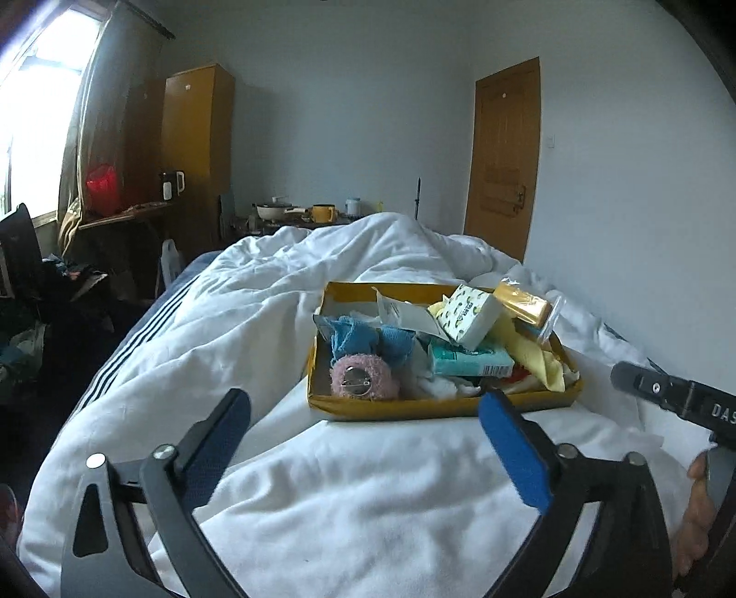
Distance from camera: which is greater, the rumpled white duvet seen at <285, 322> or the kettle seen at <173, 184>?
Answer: The kettle.
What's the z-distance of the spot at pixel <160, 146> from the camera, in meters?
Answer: About 1.506 meters.
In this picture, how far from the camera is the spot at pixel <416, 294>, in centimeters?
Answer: About 38.1 centimeters.
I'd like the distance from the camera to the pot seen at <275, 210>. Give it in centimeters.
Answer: About 192.9 centimeters.
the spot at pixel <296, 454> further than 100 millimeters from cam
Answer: Yes.
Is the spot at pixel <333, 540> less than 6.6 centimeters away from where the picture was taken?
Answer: No.
